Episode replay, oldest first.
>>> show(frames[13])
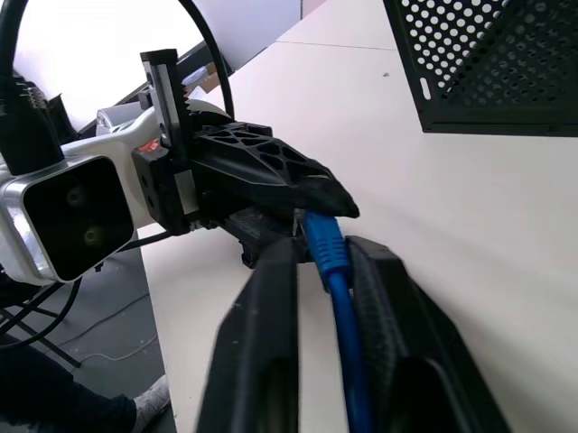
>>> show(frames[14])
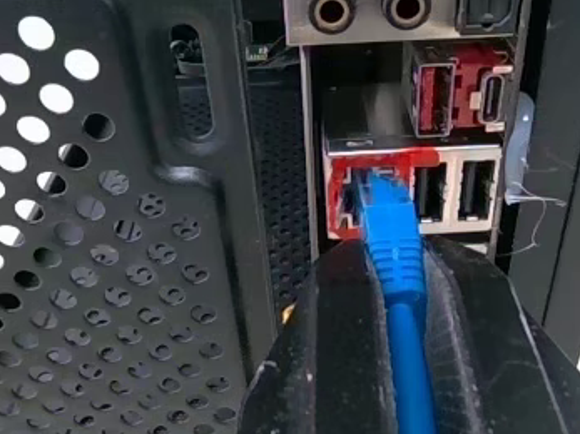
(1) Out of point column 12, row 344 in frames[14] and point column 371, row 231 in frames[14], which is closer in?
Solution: Point column 371, row 231 in frames[14].
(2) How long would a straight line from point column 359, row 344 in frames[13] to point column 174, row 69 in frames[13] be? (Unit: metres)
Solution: 0.118 m.
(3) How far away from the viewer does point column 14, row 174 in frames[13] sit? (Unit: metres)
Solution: 0.130 m.
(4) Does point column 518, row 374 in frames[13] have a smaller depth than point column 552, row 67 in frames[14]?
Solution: Nope.
